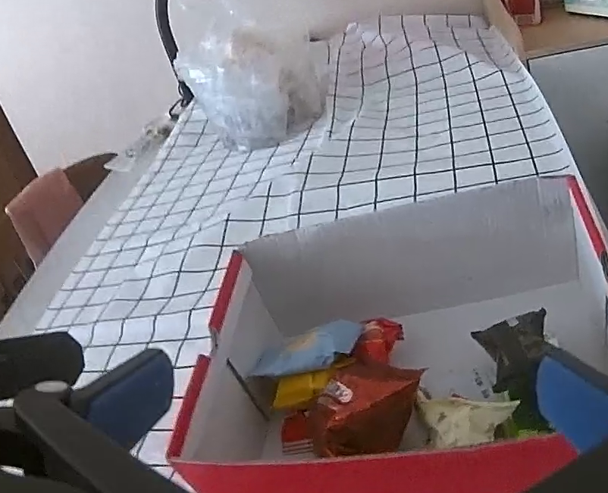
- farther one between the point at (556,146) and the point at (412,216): the point at (556,146)
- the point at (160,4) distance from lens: 103.6 cm
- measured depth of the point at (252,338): 45.9 cm
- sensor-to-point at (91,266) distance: 79.0 cm
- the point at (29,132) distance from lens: 144.6 cm
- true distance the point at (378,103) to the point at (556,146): 35.1 cm
